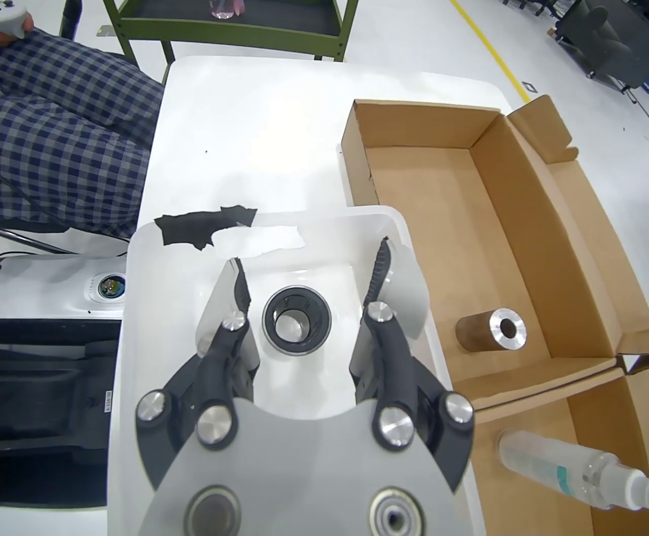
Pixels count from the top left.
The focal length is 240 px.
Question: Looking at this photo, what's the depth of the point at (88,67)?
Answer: Looking through the camera, the point at (88,67) is about 0.373 m away.

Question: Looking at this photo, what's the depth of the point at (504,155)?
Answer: Looking through the camera, the point at (504,155) is about 0.303 m away.

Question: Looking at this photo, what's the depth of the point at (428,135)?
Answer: Looking through the camera, the point at (428,135) is about 0.327 m away.

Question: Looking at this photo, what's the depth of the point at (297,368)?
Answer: Looking through the camera, the point at (297,368) is about 0.227 m away.

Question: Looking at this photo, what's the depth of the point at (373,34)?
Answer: Looking through the camera, the point at (373,34) is about 1.519 m away.

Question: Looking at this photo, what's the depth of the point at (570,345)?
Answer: Looking through the camera, the point at (570,345) is about 0.239 m away.

